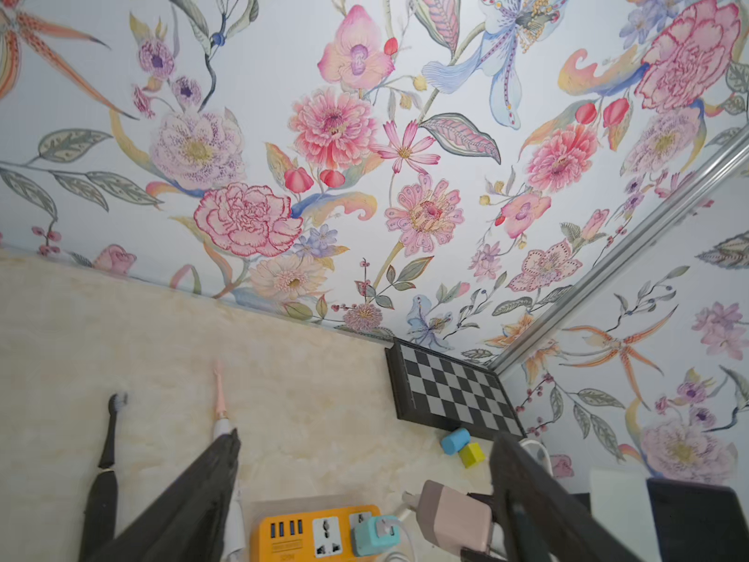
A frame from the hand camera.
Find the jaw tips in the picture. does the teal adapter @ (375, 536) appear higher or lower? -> lower
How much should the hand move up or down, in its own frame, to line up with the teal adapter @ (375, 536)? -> 307 mm down
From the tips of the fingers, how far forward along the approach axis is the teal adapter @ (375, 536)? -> ~125 mm
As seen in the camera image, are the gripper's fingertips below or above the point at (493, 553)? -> above
